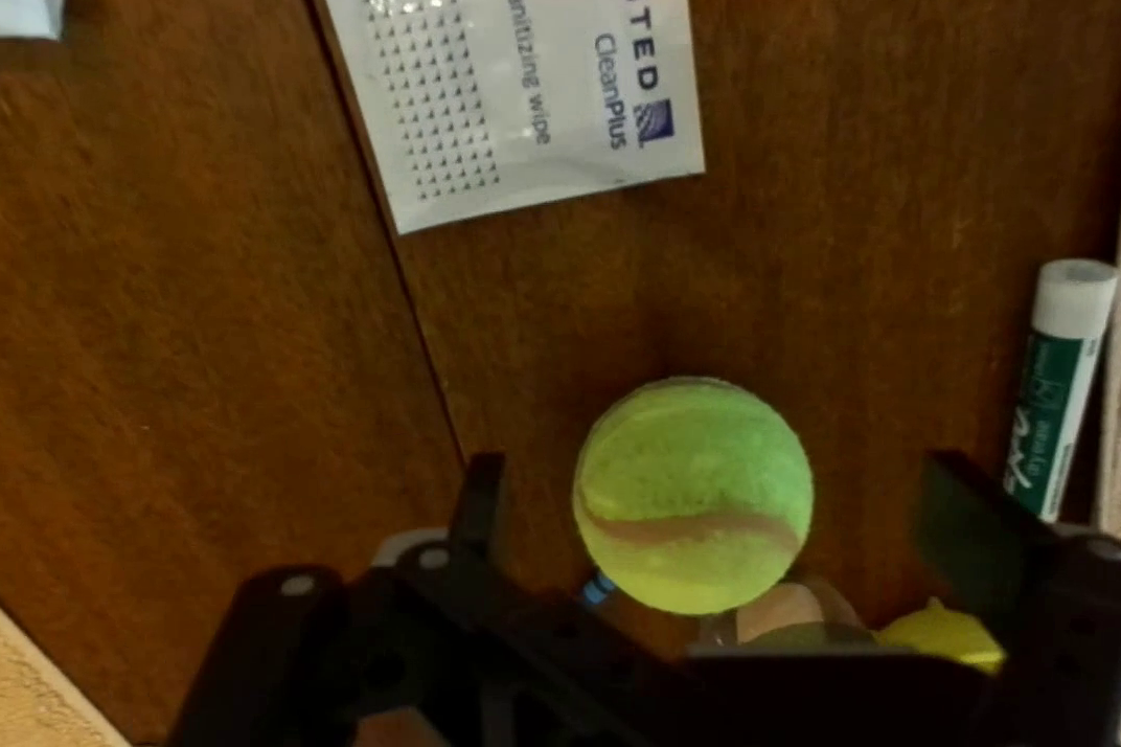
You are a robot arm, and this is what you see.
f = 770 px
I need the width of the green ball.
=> Best guess: 6.1 centimetres.
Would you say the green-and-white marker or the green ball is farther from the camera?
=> It would be the green-and-white marker.
